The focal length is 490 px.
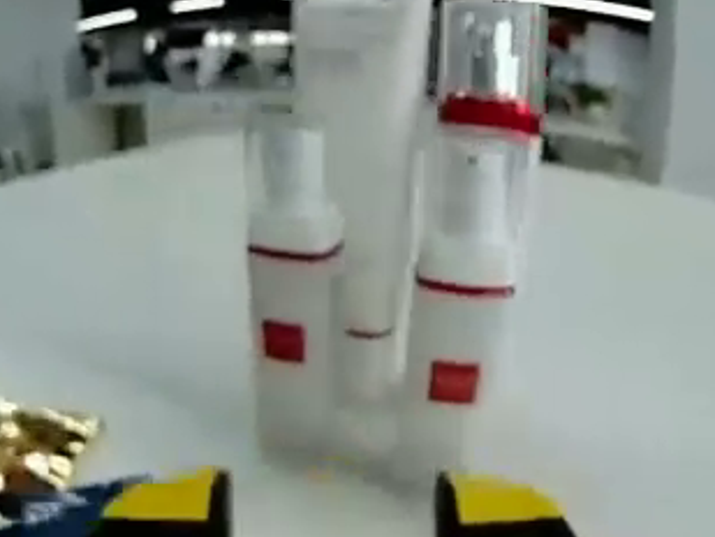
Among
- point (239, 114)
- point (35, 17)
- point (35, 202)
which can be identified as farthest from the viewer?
point (35, 17)

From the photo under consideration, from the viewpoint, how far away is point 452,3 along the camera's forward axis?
0.514 ft

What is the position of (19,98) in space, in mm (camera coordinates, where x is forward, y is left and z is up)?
(3051, 2664, 1348)

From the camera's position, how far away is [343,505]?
158 millimetres

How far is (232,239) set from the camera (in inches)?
16.00

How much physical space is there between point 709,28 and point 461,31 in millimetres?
2575

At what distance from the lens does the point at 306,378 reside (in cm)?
15.8

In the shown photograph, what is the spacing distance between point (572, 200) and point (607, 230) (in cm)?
14.7

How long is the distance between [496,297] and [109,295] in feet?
0.853

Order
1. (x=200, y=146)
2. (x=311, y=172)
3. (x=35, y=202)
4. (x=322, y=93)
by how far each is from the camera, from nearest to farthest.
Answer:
(x=311, y=172) < (x=322, y=93) < (x=35, y=202) < (x=200, y=146)

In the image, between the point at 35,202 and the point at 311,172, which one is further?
the point at 35,202

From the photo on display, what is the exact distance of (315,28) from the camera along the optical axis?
0.562ft

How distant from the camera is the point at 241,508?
0.152m

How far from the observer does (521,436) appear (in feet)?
0.637

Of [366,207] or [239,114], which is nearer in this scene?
[366,207]

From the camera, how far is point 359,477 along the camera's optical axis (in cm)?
17.1

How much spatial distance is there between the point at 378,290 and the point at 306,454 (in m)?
0.069

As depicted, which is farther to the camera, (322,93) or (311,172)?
(322,93)

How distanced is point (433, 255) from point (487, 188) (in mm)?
23

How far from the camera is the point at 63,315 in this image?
0.862 ft

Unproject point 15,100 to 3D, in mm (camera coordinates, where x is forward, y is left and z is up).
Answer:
(3022, 2689, 1323)

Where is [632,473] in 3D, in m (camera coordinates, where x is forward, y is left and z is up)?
(0.168, -0.115, -0.085)

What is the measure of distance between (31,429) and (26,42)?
4.277 m
